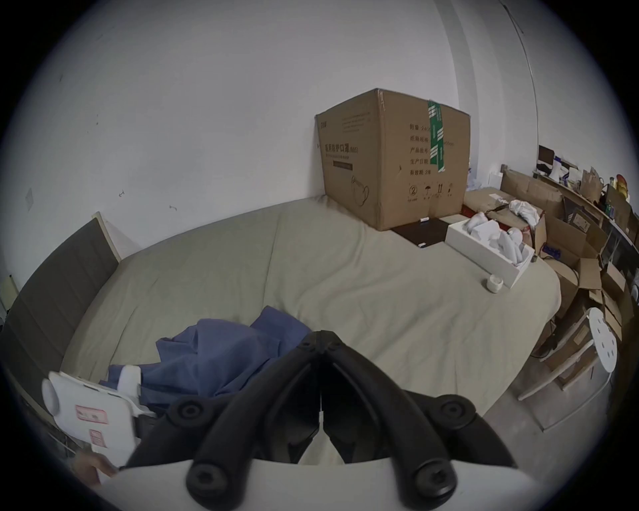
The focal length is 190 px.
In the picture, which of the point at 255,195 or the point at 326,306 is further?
the point at 255,195

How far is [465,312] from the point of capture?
12.64 inches

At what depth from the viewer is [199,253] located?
68.1cm

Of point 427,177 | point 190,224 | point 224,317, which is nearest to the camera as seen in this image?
point 224,317

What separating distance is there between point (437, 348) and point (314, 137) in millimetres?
1125

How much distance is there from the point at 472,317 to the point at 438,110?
699 mm

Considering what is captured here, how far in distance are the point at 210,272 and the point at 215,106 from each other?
87.7cm

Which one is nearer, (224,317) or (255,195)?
(224,317)

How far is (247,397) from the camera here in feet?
0.17

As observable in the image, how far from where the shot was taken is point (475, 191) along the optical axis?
33.09 inches

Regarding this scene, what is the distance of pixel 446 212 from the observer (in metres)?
0.73

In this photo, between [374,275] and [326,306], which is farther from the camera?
[374,275]

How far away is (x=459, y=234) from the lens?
49.1 cm

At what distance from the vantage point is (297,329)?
0.34 m

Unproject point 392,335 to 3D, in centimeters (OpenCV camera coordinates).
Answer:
(13.7, 14.9, 31.5)

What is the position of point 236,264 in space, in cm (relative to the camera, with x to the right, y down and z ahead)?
(-26.7, 2.9, 57.0)

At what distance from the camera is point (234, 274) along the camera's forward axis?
1.726ft

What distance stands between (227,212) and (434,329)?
1.11 meters

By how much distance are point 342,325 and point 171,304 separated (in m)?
0.49

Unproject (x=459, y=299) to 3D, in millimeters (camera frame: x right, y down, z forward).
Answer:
(324, 102, 352)

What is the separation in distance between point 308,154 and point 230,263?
784 millimetres

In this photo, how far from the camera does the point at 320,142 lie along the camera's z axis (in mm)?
958

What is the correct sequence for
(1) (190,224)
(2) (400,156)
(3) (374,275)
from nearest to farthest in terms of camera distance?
(3) (374,275) → (2) (400,156) → (1) (190,224)
